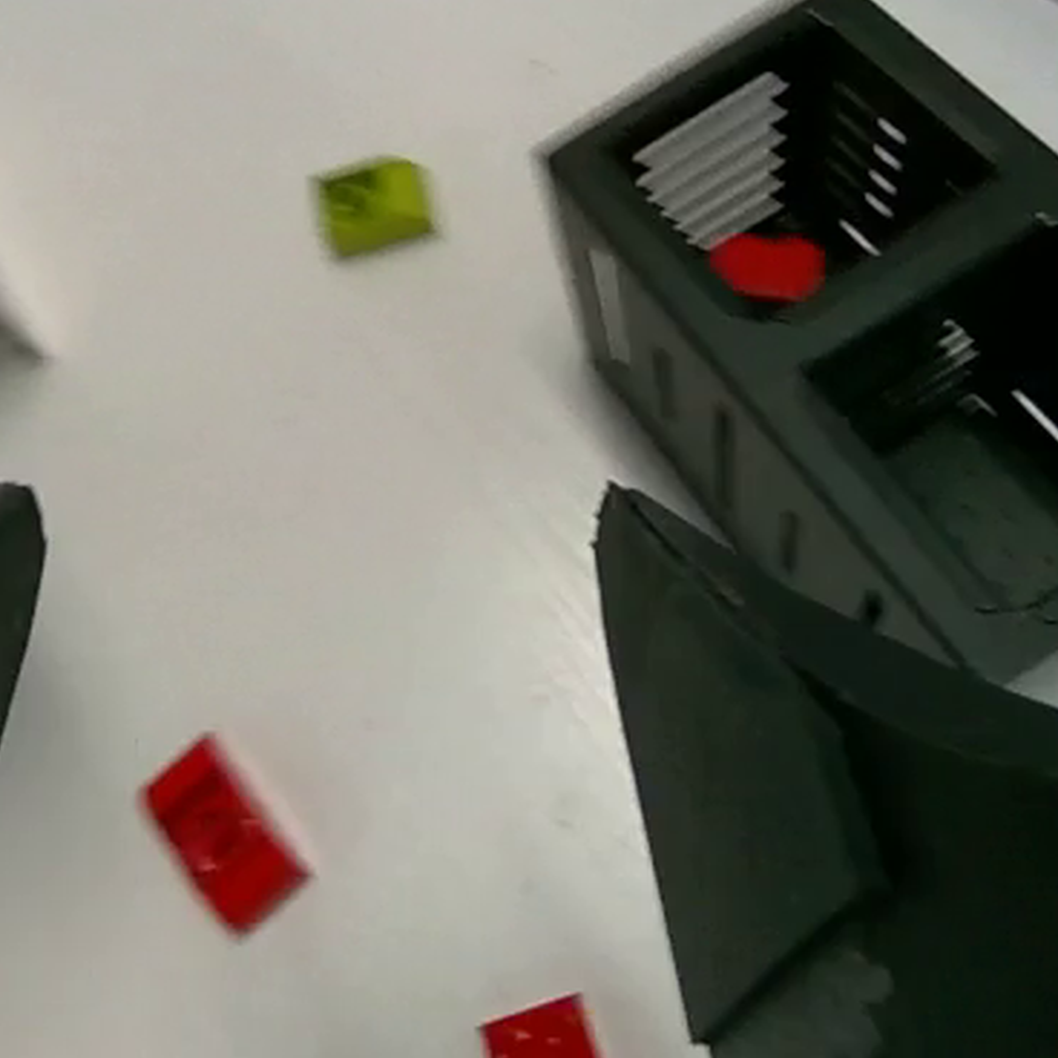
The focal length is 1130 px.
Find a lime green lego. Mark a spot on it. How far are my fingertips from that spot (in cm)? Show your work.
Where the fingertips would meet: at (318, 513), depth ≈ 14.9 cm
Lime green lego: at (375, 205), depth ≈ 49.5 cm
Forward = object depth - fingertip depth = 49.5 - 14.9 = 34.6 cm
Right of the fingertips ≈ 1.0 cm
Down from the fingertips ≈ -9.7 cm
Total distance = √(forward² + right² + down²) = √(34.6² + 1.0² + (-9.7)²) = 35.9 cm
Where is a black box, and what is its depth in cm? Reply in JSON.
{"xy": [1013, 426], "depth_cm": 37.4}
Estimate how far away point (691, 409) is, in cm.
35.4
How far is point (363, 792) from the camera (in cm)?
40.1
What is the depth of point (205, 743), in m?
0.406
